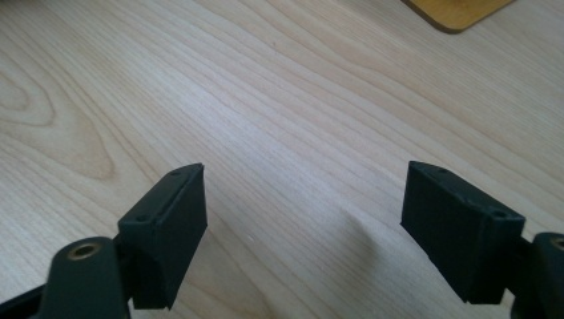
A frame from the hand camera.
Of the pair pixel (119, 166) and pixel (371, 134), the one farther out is pixel (371, 134).
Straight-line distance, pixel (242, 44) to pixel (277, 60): 2.1 cm.
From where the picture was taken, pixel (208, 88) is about 13.9 cm away.
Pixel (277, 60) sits 15.3 cm from the camera.
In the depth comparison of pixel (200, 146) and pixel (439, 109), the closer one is pixel (200, 146).
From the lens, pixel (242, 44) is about 15.5 cm away.
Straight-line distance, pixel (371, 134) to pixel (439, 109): 4.6 cm.
